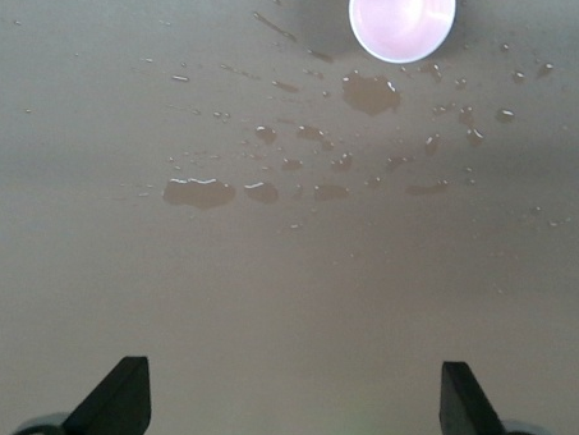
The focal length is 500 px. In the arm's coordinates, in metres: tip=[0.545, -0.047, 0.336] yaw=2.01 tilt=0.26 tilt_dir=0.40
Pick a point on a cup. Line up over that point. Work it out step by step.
Cup: pixel (400, 5)
Going straight down, the gripper lands at: (318, 144)
Offset right in the image ≈ 0.076 m
Offset up in the image ≈ 0.126 m
Image right, in the arm's axes = (cos(yaw), sin(yaw)) = (cos(2.01), sin(2.01)) = (-0.425, 0.905)
Image up, in the arm's axes = (-sin(yaw), cos(yaw)) = (-0.905, -0.425)
Move = offset right * image right + offset up * image up = 0.076 * (-0.425, 0.905) + 0.126 * (-0.905, -0.425) = (-0.146, 0.015) m
Goal = tip + move = (0.545, -0.047) + (-0.146, 0.015) = (0.399, -0.032) m
Length of the move = sqrt((-0.146)^2 + 0.015^2) = 0.147 m
Lined up before moving (within 0.02 m)? 0.147 >= 0.02, so no
